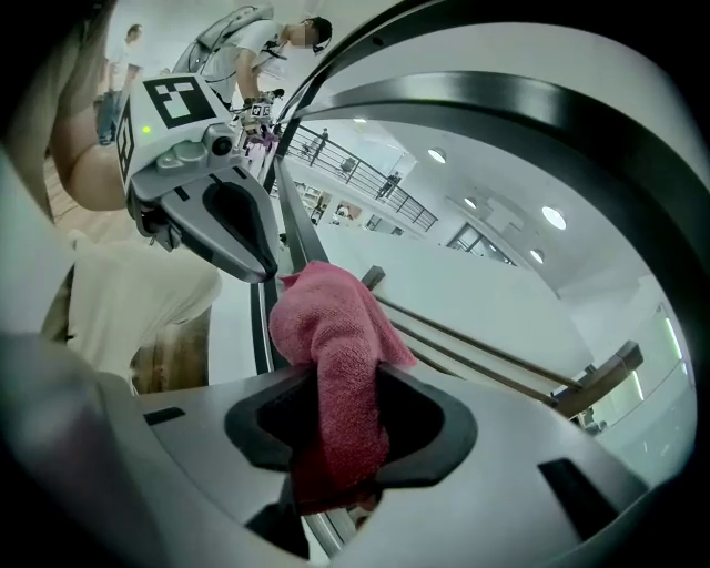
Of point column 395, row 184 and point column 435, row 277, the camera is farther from point column 395, row 184.
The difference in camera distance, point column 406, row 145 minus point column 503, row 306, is 3.53 m.
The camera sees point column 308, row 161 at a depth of 4.51 m.
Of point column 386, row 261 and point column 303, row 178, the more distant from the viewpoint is point column 303, row 178.
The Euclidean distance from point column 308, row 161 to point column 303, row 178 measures 0.72 m.
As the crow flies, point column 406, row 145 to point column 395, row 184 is 1.45 m.
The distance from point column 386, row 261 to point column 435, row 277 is 0.69 m.
